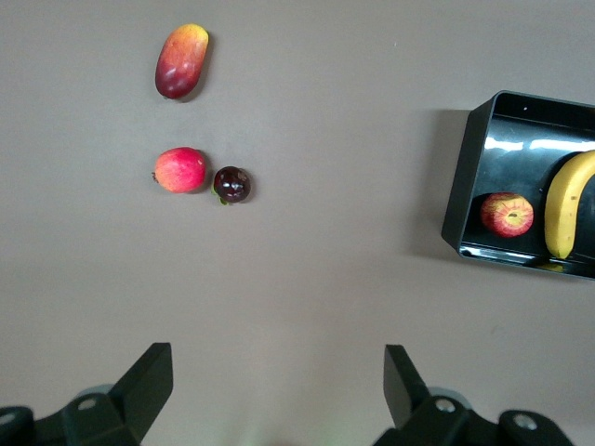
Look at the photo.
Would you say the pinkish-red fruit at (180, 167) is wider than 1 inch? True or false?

True

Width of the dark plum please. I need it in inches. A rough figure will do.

Approximately 2 inches

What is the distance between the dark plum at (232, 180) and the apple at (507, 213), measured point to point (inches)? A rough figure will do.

Approximately 17 inches

